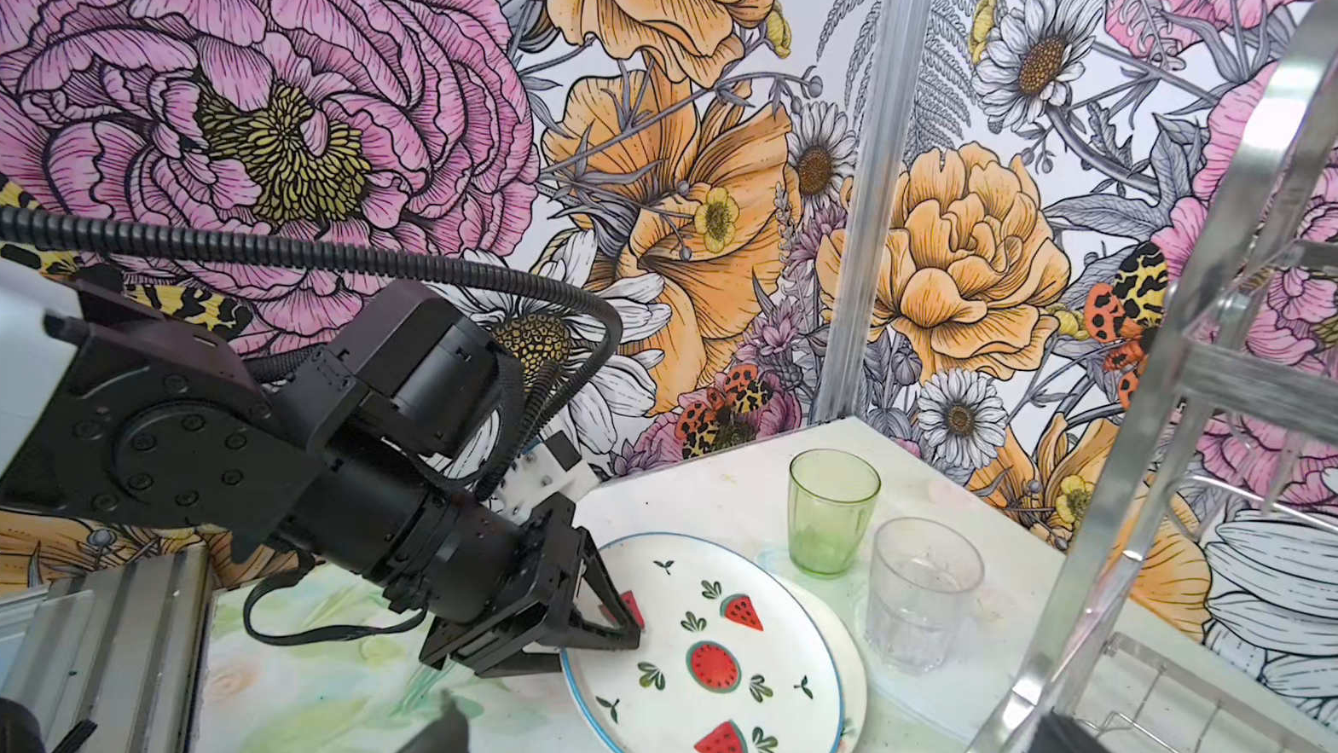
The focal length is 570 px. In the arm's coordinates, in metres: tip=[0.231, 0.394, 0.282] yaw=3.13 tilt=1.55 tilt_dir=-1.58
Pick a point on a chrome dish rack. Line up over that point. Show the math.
Chrome dish rack: pixel (1258, 173)
Spot straight below the gripper: below the image
Error right in the image ≈ 0.143 m
Error up in the image ≈ 0.118 m
Image right, in the arm's axes = (cos(yaw), sin(yaw)) = (cos(3.13), sin(3.13)) = (-1.000, 0.012)
Image up, in the arm's axes = (-sin(yaw), cos(yaw)) = (-0.012, -1.000)
Move = error right × image right + error up × image up = 0.143 × (-1.000, 0.012) + 0.118 × (-0.012, -1.000) = (-0.144, -0.116) m
New position = tip + move = (0.231, 0.394) + (-0.144, -0.116) = (0.087, 0.278) m
Distance to move = √((-0.144)² + (-0.116)²) = 0.185 m
Lined up before the move (within 0.02 m)? 0.185 ≥ 0.02, so no
